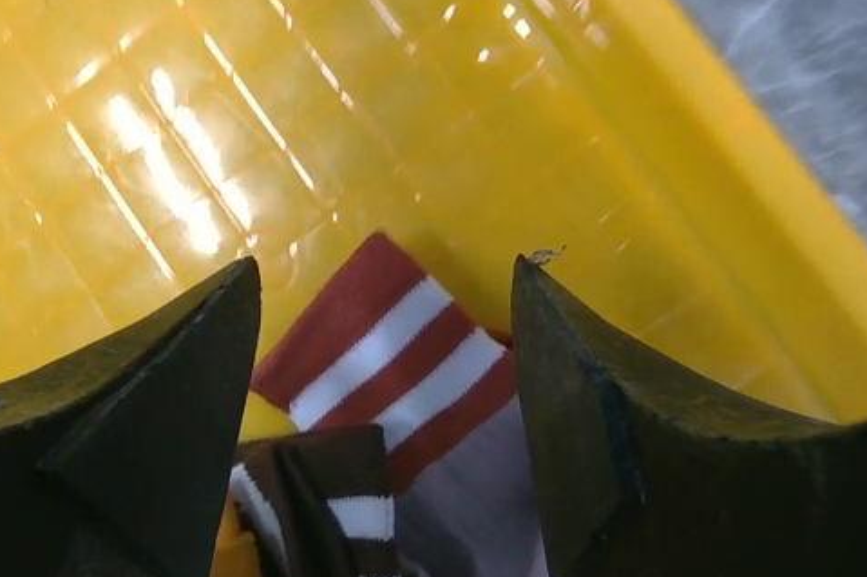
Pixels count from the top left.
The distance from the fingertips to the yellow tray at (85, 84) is 5.3 inches.
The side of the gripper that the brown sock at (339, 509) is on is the left.
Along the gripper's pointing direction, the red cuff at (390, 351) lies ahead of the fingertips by 0.3 inches.
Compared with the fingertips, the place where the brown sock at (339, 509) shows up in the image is lower.
